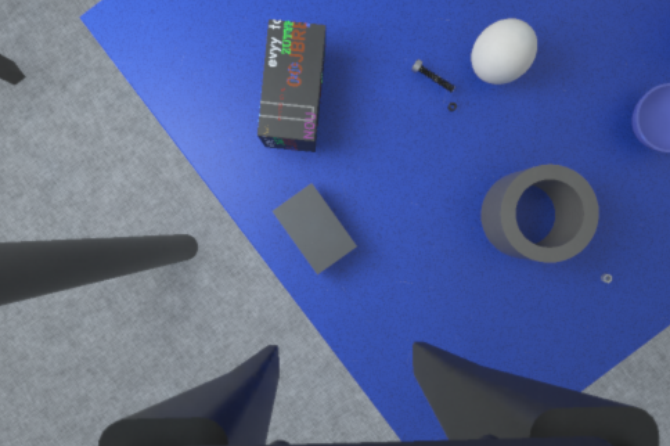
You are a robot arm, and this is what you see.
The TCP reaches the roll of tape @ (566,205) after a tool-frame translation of 28.2 cm to the right, 8.0 cm up and 27.6 cm forward.
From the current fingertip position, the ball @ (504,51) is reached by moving 18.8 cm to the right, 24.1 cm up and 23.6 cm forward.
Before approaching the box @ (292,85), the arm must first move 3.8 cm to the left and 20.7 cm up.
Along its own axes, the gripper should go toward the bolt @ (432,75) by 12.7 cm to the right and 23.8 cm up.
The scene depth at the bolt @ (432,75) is 42.8 cm.
